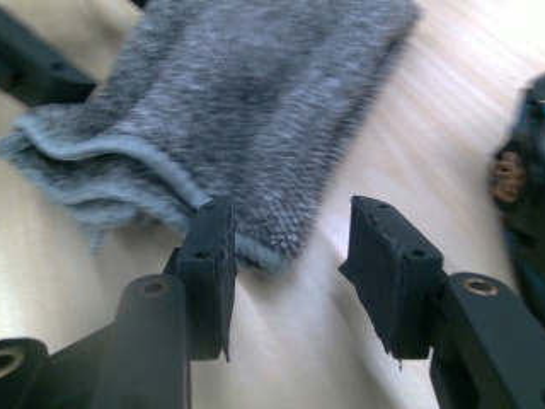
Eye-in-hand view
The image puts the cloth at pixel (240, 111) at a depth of 4.1 inches.
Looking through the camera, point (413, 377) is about 4.2 inches away.
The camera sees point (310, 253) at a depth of 4.9 inches.
